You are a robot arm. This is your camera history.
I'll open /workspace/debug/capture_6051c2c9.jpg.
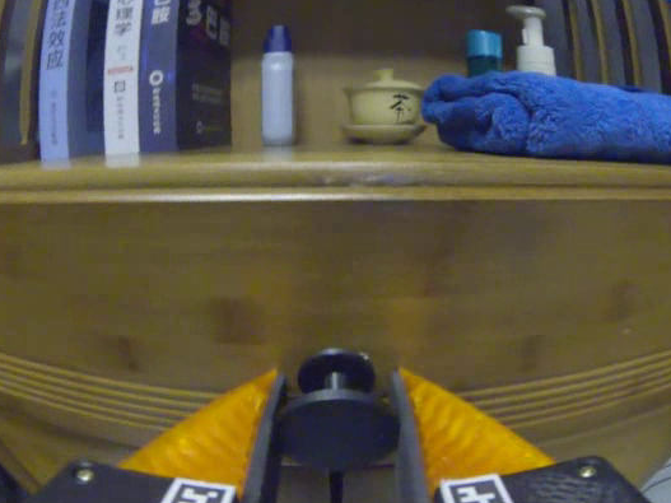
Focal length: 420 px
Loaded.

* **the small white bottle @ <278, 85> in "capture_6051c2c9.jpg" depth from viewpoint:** 357 mm
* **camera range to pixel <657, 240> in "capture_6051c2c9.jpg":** 148 mm
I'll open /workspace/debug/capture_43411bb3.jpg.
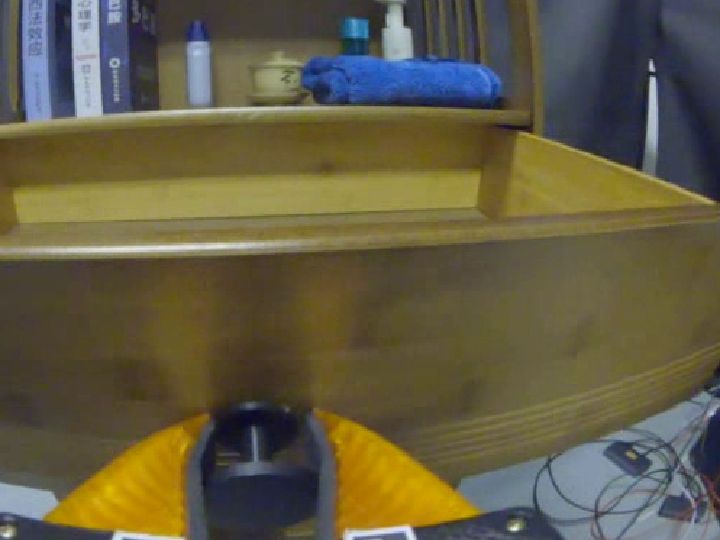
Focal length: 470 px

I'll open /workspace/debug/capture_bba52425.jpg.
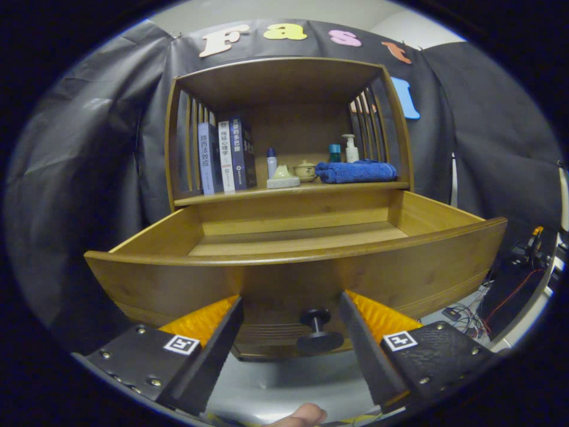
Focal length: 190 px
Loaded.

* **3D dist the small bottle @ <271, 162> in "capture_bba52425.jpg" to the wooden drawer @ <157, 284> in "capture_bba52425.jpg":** 542 mm
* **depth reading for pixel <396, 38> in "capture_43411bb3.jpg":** 600 mm
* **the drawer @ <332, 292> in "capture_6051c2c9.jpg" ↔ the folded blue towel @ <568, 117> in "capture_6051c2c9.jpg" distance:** 152 mm
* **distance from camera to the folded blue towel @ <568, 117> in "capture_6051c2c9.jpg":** 176 mm
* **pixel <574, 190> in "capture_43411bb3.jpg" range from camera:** 316 mm
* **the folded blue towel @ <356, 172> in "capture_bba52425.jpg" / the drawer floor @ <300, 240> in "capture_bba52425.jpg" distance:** 217 mm
